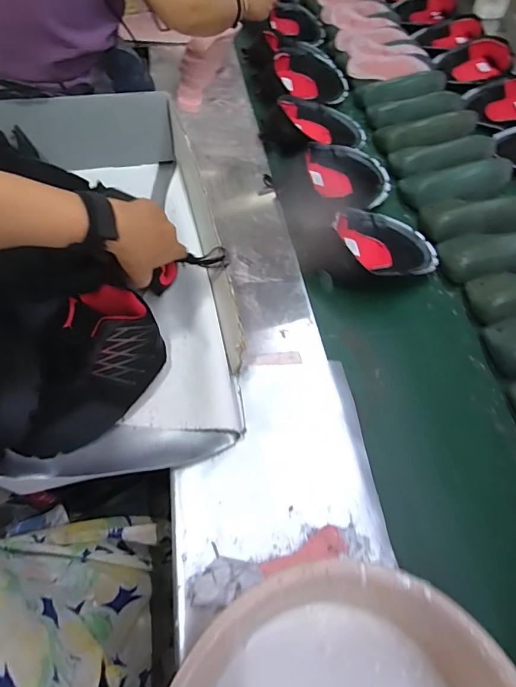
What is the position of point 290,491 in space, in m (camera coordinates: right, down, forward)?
(0.041, 0.181, 0.545)

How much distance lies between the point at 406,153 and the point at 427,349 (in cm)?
47.3

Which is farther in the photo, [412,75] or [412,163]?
[412,75]

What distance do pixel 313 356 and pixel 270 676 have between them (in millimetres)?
376

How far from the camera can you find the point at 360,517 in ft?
1.75

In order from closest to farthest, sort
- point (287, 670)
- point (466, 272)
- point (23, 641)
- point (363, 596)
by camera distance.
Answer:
point (23, 641) → point (363, 596) → point (287, 670) → point (466, 272)

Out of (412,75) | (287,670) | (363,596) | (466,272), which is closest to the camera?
(363,596)

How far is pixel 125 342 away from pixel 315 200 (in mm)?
476

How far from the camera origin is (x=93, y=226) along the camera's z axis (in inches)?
16.07

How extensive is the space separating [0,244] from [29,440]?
256 mm

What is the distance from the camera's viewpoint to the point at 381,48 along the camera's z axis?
3.614 ft

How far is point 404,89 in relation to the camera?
1.03 meters

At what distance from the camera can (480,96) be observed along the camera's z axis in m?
1.06

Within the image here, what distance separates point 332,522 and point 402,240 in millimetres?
520

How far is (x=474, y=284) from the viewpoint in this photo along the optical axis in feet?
2.40

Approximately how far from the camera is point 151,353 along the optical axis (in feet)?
1.90

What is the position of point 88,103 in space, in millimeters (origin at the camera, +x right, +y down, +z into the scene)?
(-321, -457, 753)

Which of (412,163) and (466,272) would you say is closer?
(466,272)

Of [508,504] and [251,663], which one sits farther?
[508,504]

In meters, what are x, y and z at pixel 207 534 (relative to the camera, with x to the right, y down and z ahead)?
(-0.058, 0.218, 0.513)

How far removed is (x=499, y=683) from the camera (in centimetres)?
37.5

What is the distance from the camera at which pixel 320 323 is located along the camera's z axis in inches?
27.77

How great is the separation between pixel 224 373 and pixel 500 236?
0.58 m
